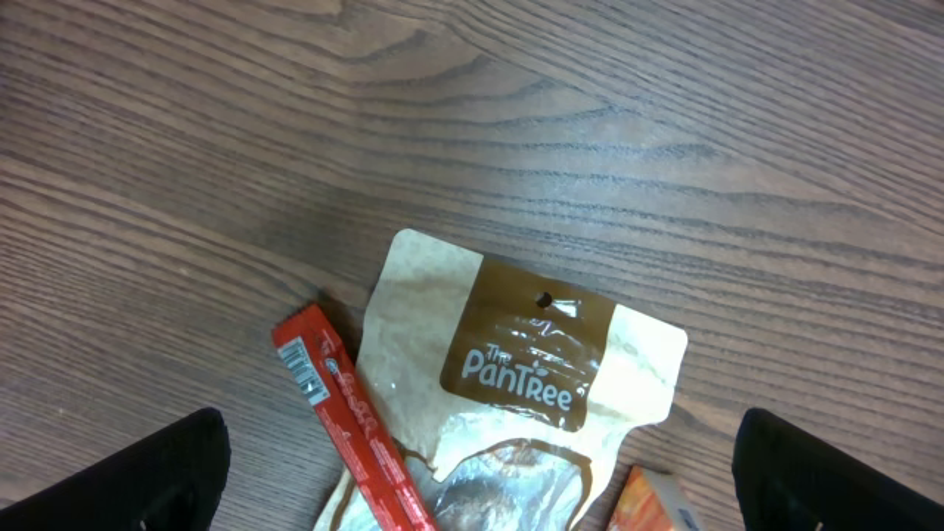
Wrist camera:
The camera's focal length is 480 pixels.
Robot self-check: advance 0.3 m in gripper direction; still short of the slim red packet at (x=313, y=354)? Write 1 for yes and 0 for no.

0

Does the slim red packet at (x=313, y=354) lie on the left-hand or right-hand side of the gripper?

To line up with the slim red packet at (x=313, y=354), the gripper must shift left.

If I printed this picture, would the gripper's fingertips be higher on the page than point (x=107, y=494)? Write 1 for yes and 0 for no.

1.

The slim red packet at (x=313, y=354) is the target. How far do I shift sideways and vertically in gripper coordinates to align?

To line the gripper up with the slim red packet at (x=313, y=354) in its own frame, it should move 0.075 m left and 0.065 m down.

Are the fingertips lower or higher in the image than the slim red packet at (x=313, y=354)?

The fingertips are lower in the image.

